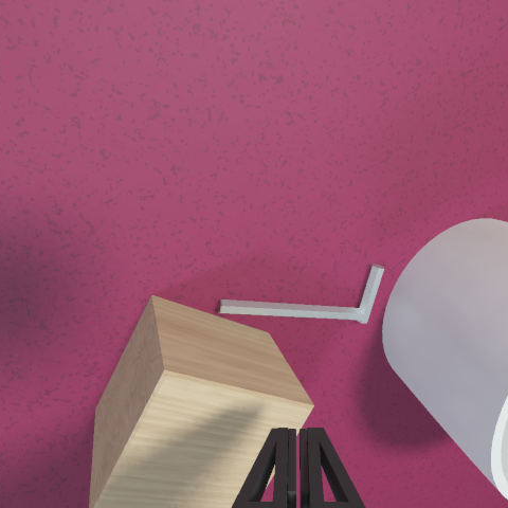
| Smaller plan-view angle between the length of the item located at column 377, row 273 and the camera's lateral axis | 13 deg |
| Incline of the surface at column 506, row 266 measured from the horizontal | 87 deg |
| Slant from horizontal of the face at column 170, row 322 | 90 deg |
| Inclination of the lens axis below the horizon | 64 deg |
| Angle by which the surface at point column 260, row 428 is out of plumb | 90 deg |
